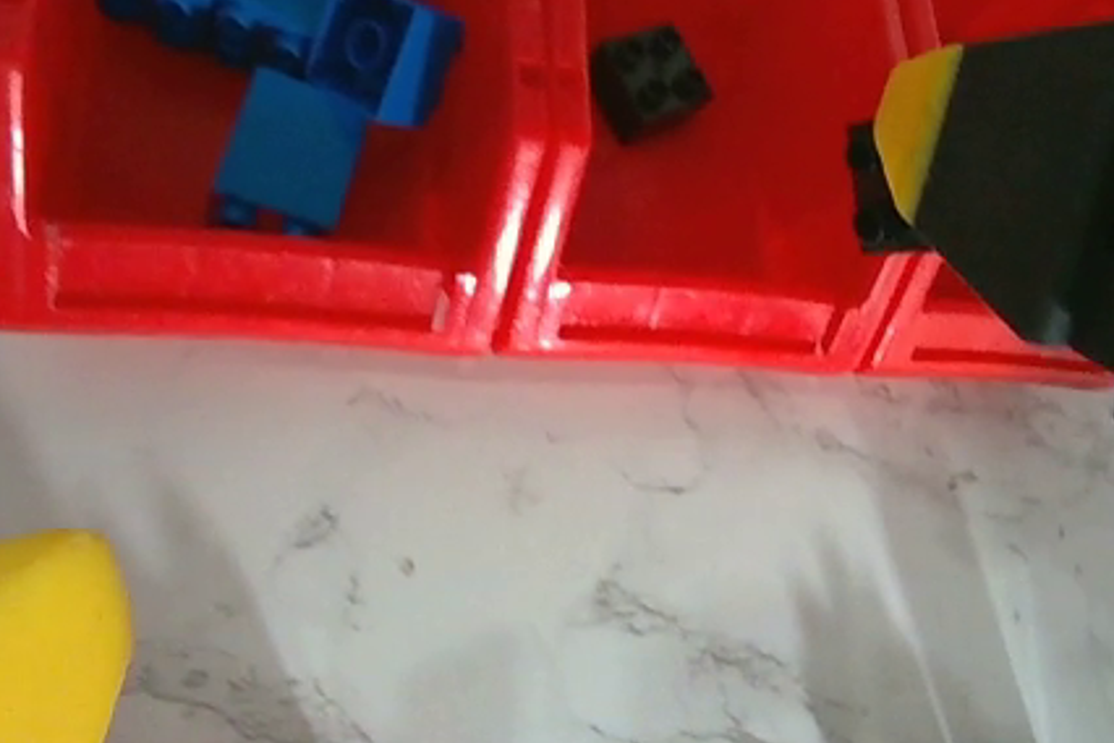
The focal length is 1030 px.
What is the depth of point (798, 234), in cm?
34.5
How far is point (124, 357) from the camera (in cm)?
26.4
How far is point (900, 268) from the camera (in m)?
0.31
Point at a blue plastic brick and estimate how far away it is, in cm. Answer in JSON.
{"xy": [294, 153], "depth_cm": 26.6}
